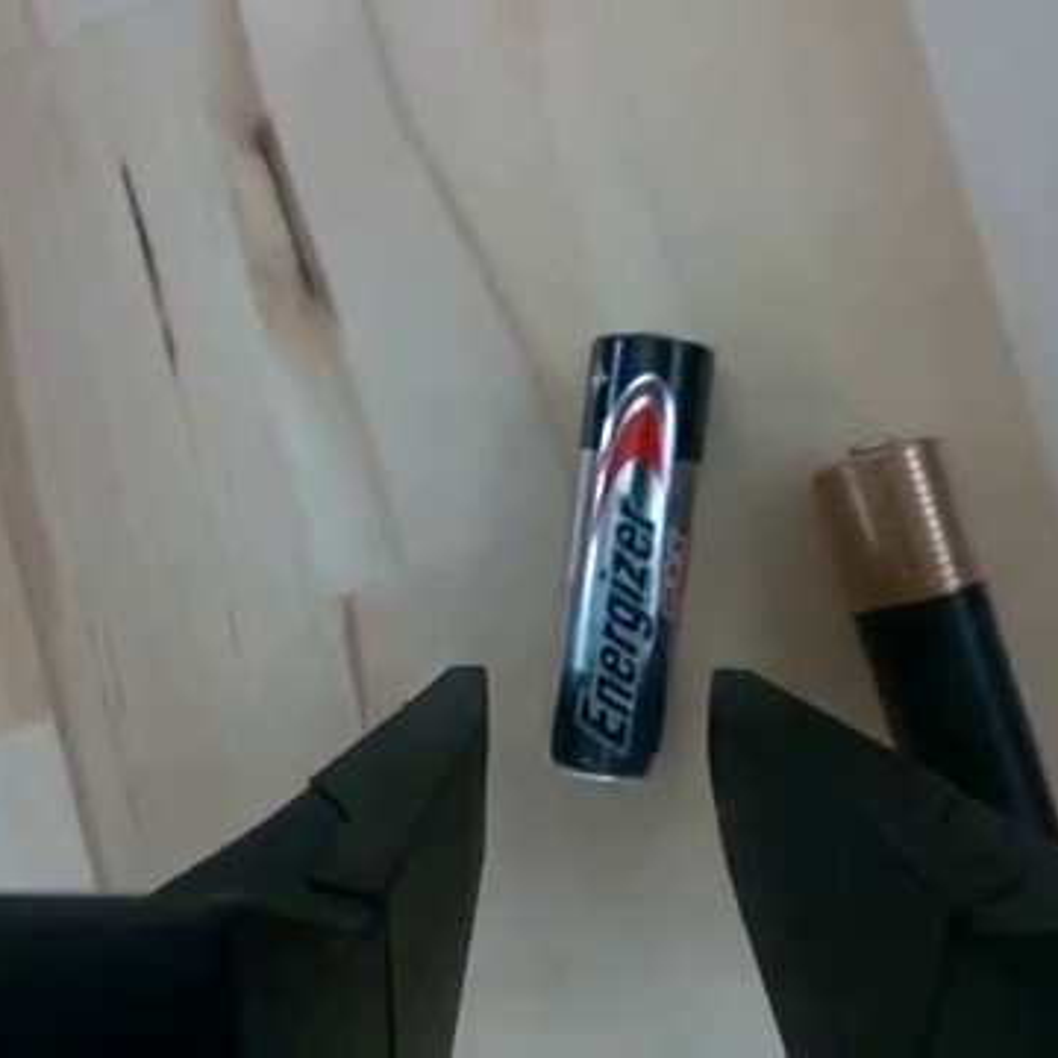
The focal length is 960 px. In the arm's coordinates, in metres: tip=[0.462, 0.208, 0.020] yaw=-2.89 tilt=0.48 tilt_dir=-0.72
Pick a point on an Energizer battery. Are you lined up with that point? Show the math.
Energizer battery: pixel (627, 559)
Where the gripper would land: (599, 704)
Gap right in the image ≈ 0.004 m
Gap up in the image ≈ 0.016 m
Image right, in the arm's axes = (cos(yaw), sin(yaw)) = (cos(-2.89), sin(-2.89)) = (-0.969, -0.249)
Image up, in the arm's axes = (-sin(yaw), cos(yaw)) = (0.249, -0.969)
Move = gap right × image right + gap up × image up = 0.004 × (-0.969, -0.249) + 0.016 × (0.249, -0.969) = (0.000, -0.017) m
Goal = tip + move = (0.462, 0.208) + (0.000, -0.017) = (0.462, 0.191) m
Length of the move = √(0.000² + (-0.017)²) = 0.017 m
Lined up (within 0.02 m)? 0.017 < 0.02, so yes
